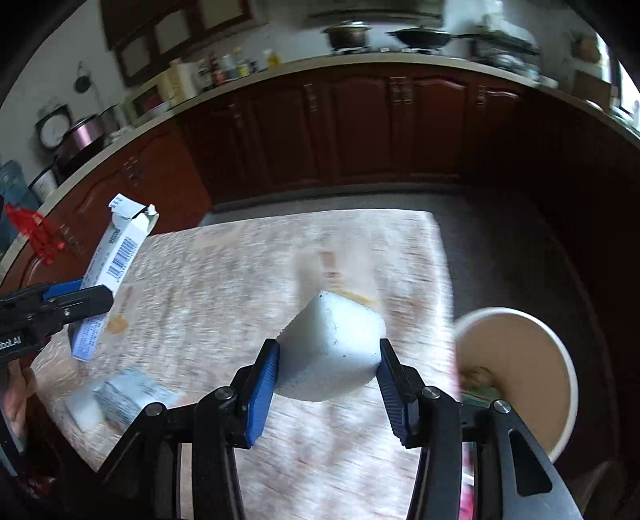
### ok so the paper cup at <516, 368> and the spot at <223, 369>, which one is further away from the camera in this shot
paper cup at <516, 368>

### is the grey packet at <128, 392> closer than 40 cm to the camera
Yes or no?
yes

### What's the camera depth reading for the white foam block at <332, 348> in cm? Roughly is fine.
9

### is the spot at <277, 407> further away than 9.2 cm from cam
Yes or no?
yes

### From this vantage point, how far off is the spot at <238, 342> in cm? Roughly is fine.
26

